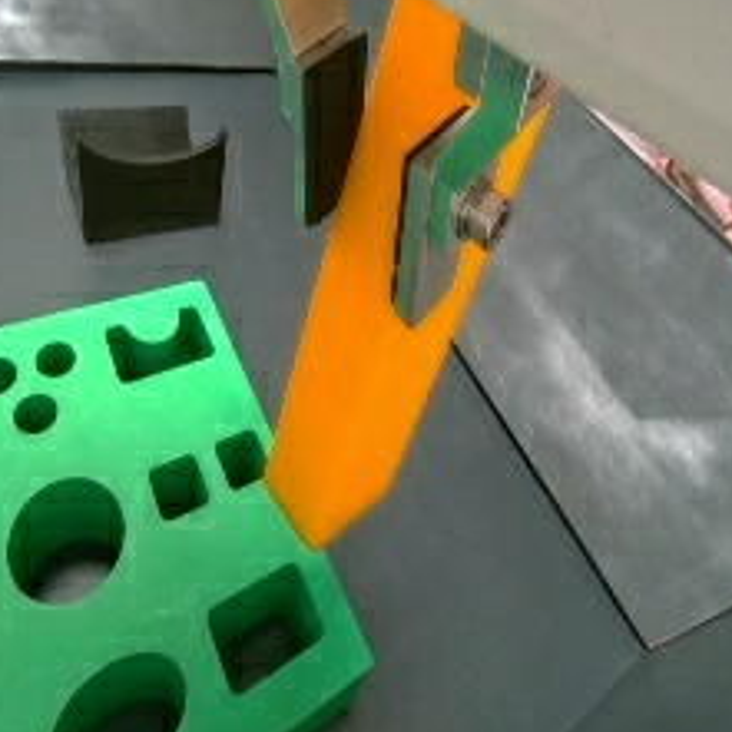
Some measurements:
* **the point at 117,31 range from camera:** 57.1 centimetres
* **camera proximity the point at 627,418 vs the point at 352,163:** the point at 352,163
* **distance camera to the point at 207,266:** 45.6 centimetres
* **measured depth of the point at 637,607:** 38.6 centimetres
* **depth order the point at 687,478 vs the point at 531,683 - farther:** the point at 687,478
